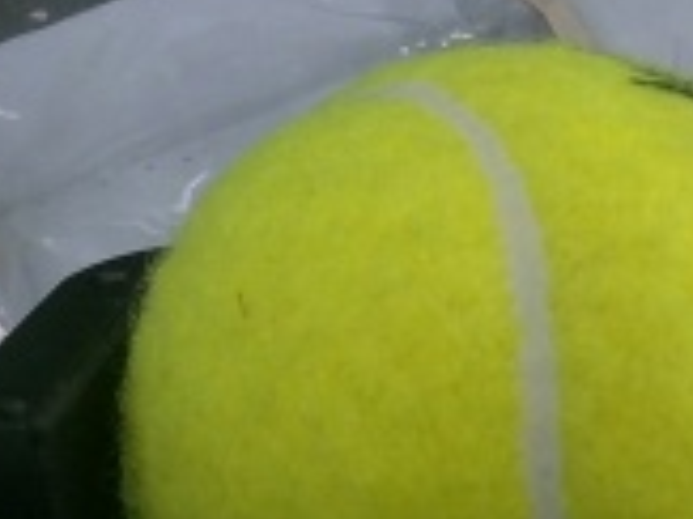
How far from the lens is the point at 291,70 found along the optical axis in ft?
1.267

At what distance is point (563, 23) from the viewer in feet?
1.194

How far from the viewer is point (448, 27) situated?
1.240ft

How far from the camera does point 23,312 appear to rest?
354 millimetres

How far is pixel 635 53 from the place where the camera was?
1.184 ft

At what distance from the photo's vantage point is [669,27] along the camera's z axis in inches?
14.38

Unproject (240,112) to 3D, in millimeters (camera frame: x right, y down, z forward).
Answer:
(-41, -58, 381)

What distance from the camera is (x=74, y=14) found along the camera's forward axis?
0.418 meters

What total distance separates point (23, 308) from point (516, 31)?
217mm

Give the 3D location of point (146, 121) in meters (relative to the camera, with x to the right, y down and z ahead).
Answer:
(-0.079, -0.055, 0.388)

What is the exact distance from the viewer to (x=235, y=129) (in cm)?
37.6

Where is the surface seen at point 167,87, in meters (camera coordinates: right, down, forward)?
(-0.072, -0.070, 0.394)

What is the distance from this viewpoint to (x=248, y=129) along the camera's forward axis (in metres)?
0.375

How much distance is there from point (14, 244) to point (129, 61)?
3.57 inches
